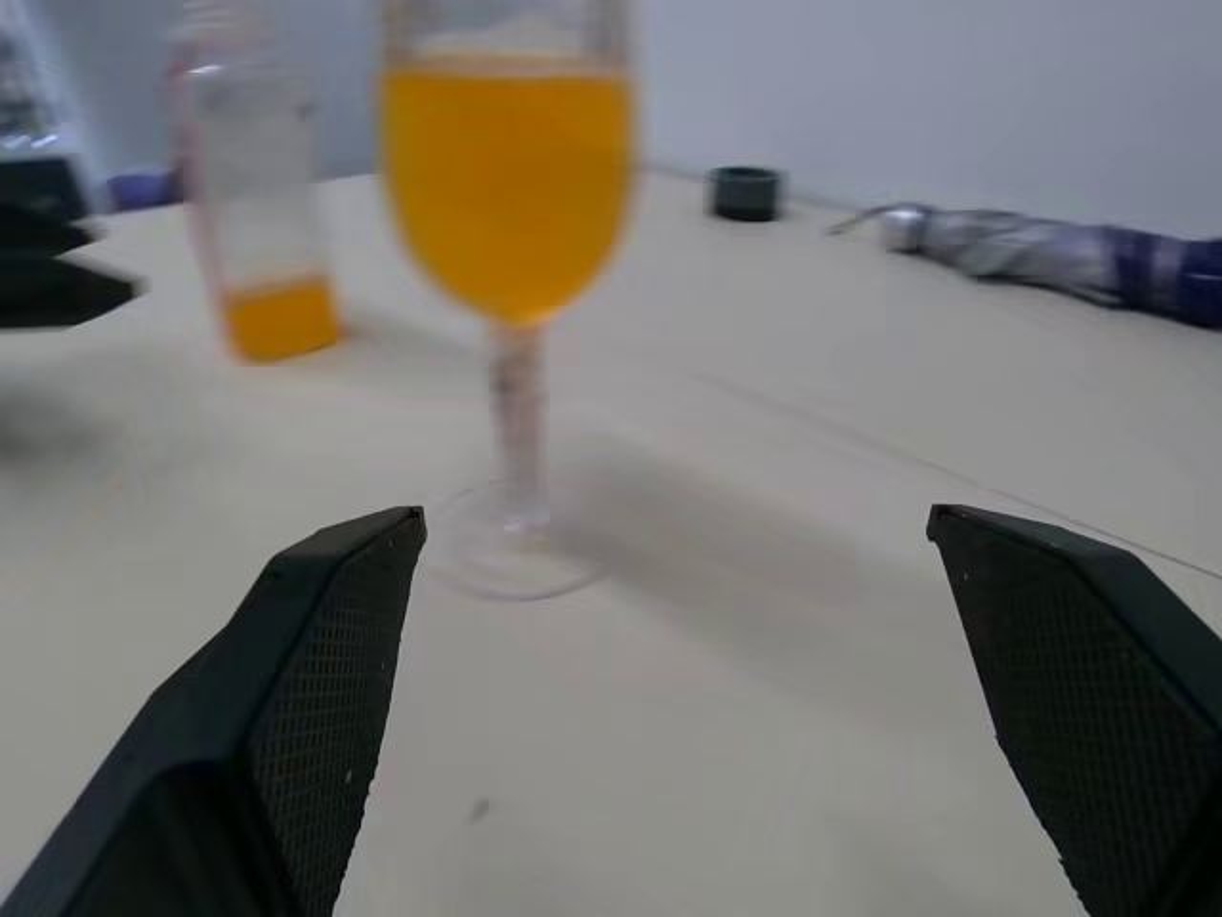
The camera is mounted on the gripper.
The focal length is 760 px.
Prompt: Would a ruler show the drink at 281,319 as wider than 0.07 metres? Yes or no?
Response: No

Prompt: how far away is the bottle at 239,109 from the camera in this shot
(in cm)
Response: The camera is 34.6 centimetres from the bottle at 239,109.

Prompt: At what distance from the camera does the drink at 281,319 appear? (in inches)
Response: About 15.9 inches from the camera.

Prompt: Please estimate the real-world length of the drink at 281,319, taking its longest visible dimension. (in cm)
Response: About 5.4 centimetres, I think.

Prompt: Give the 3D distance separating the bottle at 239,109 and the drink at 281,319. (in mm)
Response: I get 104 millimetres.

